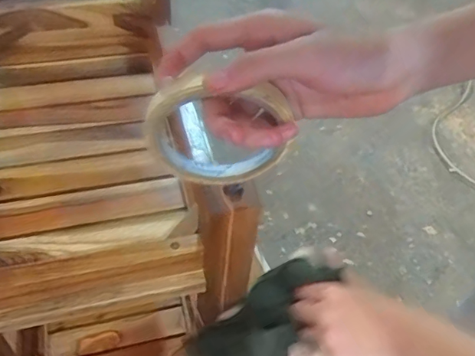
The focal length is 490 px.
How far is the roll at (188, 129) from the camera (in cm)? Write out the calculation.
Edges: (144, 119), (294, 119)
Actual span: about 9.7 cm
Apparent span = 294 - 144 = 150 px
Depth = focal length * actual span / apparent span = 490 * 9.7 / 150 = 31.7 cm
